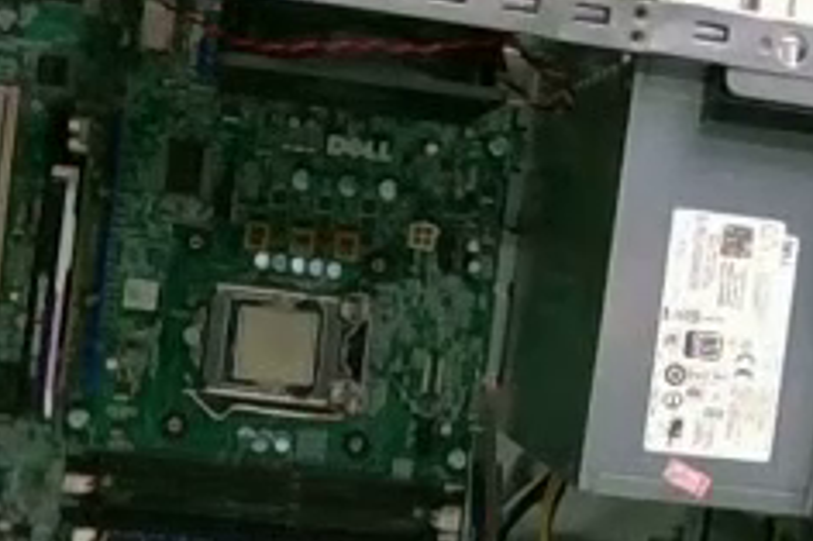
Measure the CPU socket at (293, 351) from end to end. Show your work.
Real span ≈ 6.4 cm
Opposite edges: (205, 342), (362, 359)
Span in pixels = √((362 - 205)² + (359 - 342)²) = 158 px
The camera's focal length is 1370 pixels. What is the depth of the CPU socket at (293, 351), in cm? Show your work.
Depth = focal length × real span / span in pixels = 1370 × 6.4 / 158 = 55.5 cm
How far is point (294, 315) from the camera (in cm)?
55.7
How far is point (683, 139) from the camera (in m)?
0.431
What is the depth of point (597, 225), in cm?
44.9
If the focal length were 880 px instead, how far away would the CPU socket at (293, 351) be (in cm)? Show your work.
Depth = focal length × real span / span in pixels = 880 × 6.4 / 158 = 35.6 cm
